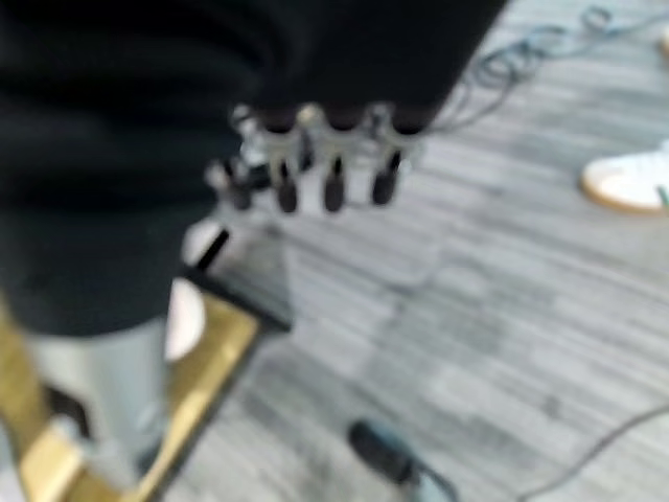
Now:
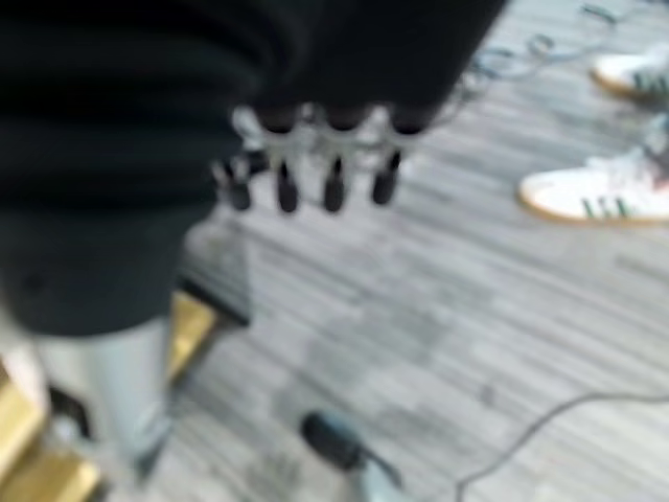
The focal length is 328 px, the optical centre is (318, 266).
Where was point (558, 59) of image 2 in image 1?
[618, 32]
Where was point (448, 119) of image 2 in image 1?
[495, 105]
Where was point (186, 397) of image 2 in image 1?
[233, 403]
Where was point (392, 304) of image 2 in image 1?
[441, 308]
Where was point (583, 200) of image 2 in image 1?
[658, 188]
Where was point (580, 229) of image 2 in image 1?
[656, 220]
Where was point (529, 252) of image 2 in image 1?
[596, 247]
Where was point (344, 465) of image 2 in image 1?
[397, 479]
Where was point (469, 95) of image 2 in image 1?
[517, 78]
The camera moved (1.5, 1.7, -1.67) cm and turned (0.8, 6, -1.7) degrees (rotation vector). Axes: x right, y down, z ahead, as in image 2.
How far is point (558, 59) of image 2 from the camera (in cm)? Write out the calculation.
Match in image 1: (618, 32)
Lens distortion: small
With the camera's turn undone = (618, 32) rotated by (-0.8, -6, 1.7) degrees = (564, 66)
Shift in y = 66 − 59 = 7 px, too small to triangulate
Depth ≈ 85.4 cm
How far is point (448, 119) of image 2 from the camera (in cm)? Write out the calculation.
Match in image 1: (495, 105)
Lens distortion: small
With the camera's turn undone = (495, 105) rotated by (-0.8, -6, 1.7) degrees = (456, 123)
Shift in x = 456 − 448 = 8 px, too small to triangulate
Depth ≈ 82.7 cm
